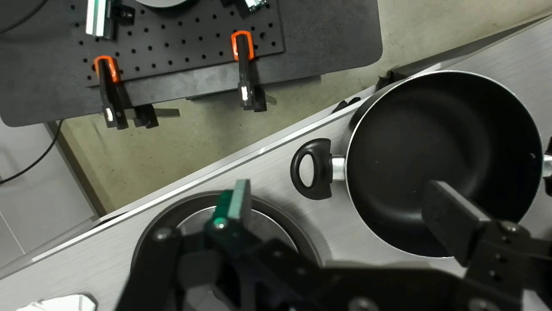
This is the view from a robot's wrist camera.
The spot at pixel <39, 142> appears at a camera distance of 56.3 inches.
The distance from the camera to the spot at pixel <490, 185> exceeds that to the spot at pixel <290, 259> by 15.1 inches.
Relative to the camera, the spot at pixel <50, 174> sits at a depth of 56.9 inches.
